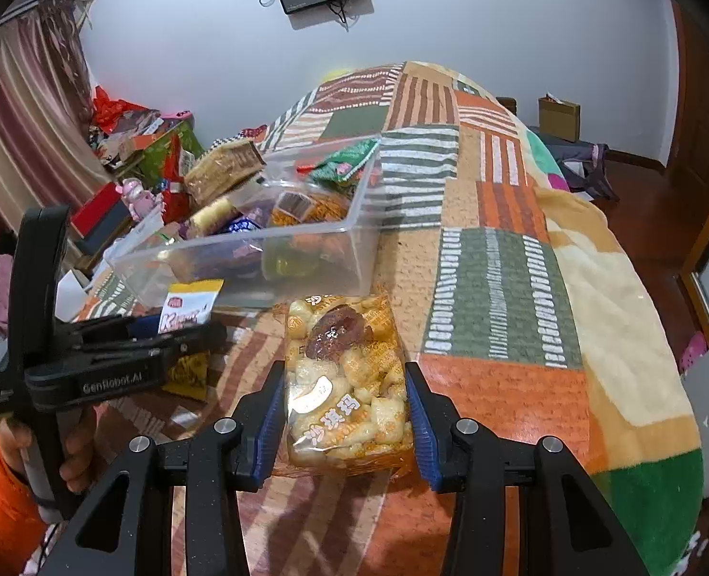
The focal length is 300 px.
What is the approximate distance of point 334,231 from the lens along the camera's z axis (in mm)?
155

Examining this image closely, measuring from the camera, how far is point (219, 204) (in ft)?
0.76

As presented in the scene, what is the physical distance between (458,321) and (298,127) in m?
0.49

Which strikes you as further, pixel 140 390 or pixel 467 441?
pixel 140 390

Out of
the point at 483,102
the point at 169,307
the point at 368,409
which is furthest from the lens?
the point at 483,102

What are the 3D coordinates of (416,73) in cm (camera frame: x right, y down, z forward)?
(15.0, -50.4, 54.9)

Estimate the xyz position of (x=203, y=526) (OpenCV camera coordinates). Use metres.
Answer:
(-0.029, 0.046, 0.038)

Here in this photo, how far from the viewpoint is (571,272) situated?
0.620ft

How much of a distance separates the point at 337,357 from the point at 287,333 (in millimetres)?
27

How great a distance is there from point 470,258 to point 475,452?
170 millimetres

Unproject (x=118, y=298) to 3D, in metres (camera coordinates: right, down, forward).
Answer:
(-0.320, 0.011, 0.309)

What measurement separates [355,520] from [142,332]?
20.2 cm

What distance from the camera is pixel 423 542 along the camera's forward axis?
9.8 cm

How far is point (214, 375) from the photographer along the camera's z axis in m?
0.18

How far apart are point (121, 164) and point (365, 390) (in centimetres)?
190.5

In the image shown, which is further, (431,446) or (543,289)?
(543,289)

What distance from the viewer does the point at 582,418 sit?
0.11 metres

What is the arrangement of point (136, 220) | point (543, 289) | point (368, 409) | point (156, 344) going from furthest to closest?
point (136, 220), point (543, 289), point (156, 344), point (368, 409)

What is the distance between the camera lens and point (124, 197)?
0.88 meters

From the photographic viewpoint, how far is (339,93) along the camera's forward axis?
528mm

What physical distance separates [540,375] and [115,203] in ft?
4.67

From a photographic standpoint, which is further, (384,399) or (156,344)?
(156,344)

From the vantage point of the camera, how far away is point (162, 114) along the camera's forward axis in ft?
4.67
